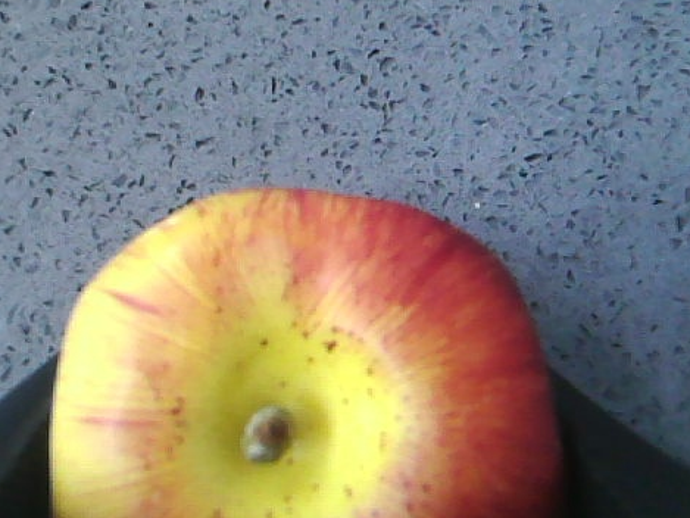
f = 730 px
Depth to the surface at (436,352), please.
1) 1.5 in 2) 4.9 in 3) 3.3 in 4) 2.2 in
3)
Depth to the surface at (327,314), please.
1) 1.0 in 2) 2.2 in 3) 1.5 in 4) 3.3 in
4)
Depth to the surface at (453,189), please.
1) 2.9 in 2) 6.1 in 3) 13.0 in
2)
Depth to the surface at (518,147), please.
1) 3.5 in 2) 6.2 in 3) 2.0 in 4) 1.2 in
2)
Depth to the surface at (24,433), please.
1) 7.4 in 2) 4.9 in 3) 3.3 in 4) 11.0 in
3)
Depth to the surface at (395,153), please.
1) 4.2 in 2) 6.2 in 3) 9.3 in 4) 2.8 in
2)
